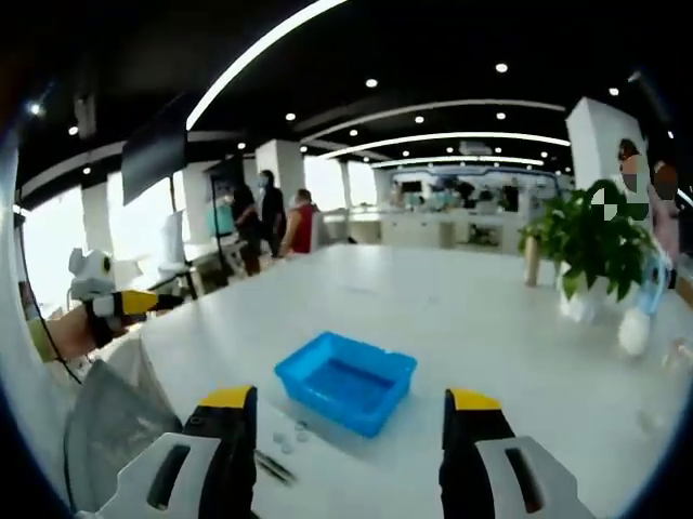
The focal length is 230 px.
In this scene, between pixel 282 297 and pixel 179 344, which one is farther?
pixel 282 297

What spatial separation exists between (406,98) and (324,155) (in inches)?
103.02

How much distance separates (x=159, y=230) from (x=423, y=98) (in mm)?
3355

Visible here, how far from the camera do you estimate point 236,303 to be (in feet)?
2.21

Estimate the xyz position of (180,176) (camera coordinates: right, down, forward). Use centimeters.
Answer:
(-296.5, -176.6, 294.8)

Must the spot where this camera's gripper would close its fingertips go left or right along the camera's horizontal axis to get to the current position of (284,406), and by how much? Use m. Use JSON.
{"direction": "left", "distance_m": 0.099}

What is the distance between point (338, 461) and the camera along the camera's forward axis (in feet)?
0.66

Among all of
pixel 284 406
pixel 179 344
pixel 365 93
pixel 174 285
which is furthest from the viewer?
pixel 365 93

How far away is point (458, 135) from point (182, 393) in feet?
16.36

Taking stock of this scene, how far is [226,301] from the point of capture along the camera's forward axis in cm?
69.6

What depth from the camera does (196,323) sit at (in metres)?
0.55

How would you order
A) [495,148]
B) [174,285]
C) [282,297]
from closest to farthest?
[282,297] < [174,285] < [495,148]

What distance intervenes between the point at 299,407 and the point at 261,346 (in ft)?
0.64

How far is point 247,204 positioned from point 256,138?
196.2cm

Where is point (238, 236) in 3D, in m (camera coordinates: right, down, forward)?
(-1.244, -0.461, 2.356)

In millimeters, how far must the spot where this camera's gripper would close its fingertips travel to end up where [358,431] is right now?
167

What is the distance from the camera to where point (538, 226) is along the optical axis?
1.456 ft

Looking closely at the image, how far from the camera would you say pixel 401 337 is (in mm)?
436

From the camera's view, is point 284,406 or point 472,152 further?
point 472,152

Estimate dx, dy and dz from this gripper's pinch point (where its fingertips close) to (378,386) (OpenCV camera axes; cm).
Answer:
(3.9, 10.1, 18.8)

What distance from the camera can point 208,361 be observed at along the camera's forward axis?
390 millimetres

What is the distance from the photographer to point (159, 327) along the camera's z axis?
53.1cm

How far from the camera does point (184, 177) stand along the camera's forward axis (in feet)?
9.88

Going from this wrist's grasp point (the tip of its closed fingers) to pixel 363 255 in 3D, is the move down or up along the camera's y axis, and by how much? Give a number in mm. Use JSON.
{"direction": "up", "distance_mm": 162}

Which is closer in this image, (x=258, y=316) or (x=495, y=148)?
(x=258, y=316)

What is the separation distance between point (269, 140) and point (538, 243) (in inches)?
160.39

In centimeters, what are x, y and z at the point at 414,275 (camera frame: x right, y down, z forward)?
(22.2, -0.6, 76.4)
